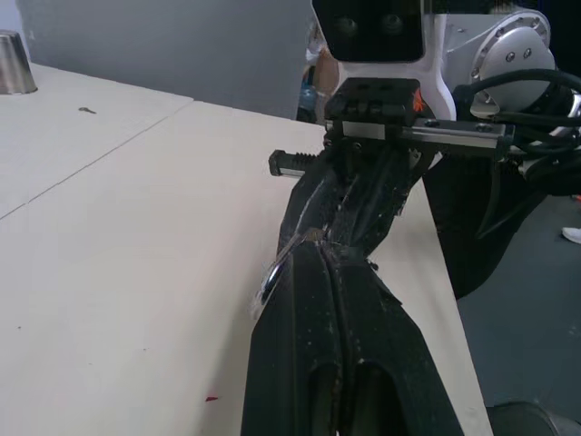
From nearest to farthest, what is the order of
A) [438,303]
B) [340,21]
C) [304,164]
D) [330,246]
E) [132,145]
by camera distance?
[330,246]
[340,21]
[304,164]
[438,303]
[132,145]

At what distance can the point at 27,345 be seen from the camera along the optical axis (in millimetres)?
204

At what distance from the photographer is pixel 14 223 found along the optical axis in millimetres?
285

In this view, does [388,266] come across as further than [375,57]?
Yes

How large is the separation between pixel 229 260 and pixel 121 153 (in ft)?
0.72

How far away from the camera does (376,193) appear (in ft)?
0.41

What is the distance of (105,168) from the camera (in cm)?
37.6

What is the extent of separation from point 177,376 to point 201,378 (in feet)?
0.05

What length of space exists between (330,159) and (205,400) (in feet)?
0.48

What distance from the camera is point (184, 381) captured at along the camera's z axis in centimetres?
20.2

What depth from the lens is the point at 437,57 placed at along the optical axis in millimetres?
150

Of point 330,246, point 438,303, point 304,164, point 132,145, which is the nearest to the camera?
point 330,246

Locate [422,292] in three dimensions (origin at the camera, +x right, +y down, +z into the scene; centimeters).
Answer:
(10.9, 5.9, 29.4)

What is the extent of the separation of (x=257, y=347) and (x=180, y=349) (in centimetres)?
17.4

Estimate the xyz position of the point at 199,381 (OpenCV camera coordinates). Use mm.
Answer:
(-52, 92, 203)

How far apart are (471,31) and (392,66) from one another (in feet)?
0.34

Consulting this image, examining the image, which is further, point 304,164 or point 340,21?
point 304,164

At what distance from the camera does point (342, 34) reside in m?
0.14

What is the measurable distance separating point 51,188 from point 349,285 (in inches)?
14.02

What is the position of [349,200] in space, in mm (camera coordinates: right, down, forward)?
(22, -7, 131)

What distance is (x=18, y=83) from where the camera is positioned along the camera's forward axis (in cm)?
49.9

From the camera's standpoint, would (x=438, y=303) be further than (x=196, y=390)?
Yes

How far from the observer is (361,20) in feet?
0.42
